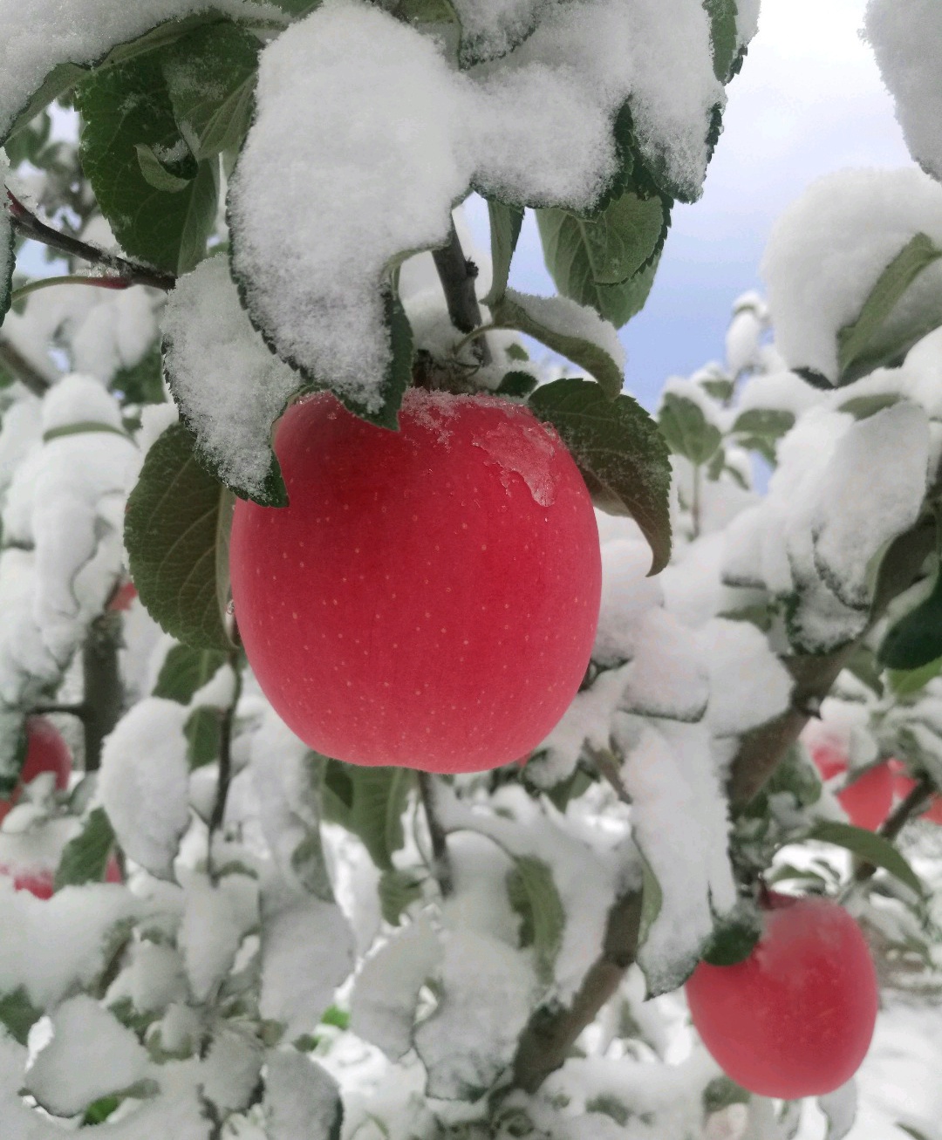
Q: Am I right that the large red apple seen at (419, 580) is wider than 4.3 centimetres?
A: yes
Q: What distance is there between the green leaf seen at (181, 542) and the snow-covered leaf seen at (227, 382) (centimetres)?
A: About 8.4 centimetres apart.
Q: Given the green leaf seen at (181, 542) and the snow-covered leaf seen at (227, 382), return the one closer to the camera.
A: I'd say the snow-covered leaf.
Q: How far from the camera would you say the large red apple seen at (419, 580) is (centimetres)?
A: 27.1 centimetres, roughly.
